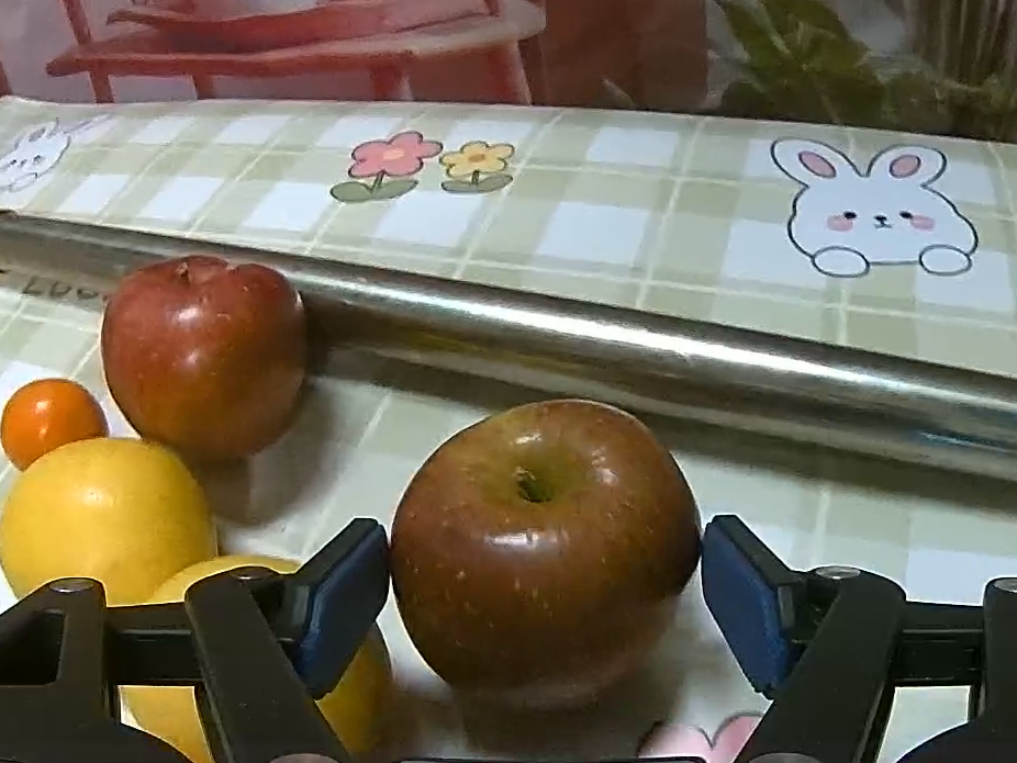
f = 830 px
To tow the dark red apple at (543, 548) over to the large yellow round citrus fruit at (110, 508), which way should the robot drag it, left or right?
left

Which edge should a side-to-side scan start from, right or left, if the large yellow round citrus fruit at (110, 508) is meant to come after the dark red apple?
right

